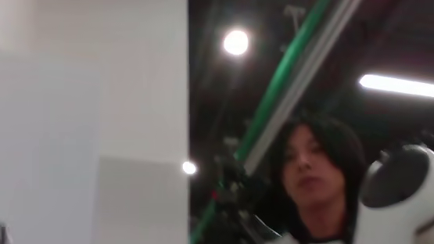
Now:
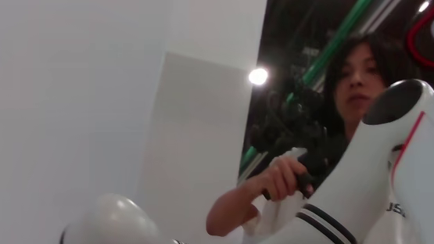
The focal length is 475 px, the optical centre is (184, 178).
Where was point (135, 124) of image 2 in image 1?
[72, 237]
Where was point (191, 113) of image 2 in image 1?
[128, 213]
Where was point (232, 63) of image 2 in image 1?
[163, 158]
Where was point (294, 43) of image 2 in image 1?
[214, 134]
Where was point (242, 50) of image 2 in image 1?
[172, 144]
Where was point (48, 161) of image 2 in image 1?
out of view
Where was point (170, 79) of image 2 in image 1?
[101, 181]
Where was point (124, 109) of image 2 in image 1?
[57, 220]
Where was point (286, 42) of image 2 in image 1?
[207, 134]
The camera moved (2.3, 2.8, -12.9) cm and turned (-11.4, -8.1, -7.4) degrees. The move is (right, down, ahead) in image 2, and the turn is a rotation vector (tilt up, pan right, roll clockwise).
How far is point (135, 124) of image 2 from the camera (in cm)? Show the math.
Same point in image 1: (72, 237)
Lens distortion: small
Without the rotation = (72, 237) rotated by (11.4, 8.1, 7.4) degrees = (141, 132)
Shift in y = 132 - 124 = 8 px, too small to triangulate
Estimated depth ~ 94.8 cm
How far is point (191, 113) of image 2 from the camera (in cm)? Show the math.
Same point in image 1: (128, 213)
Lens distortion: small
Without the rotation = (128, 213) rotated by (11.4, 8.1, 7.4) degrees = (197, 115)
Shift in x = 197 - 191 = 6 px, too small to triangulate
Estimated depth ~ 200.2 cm
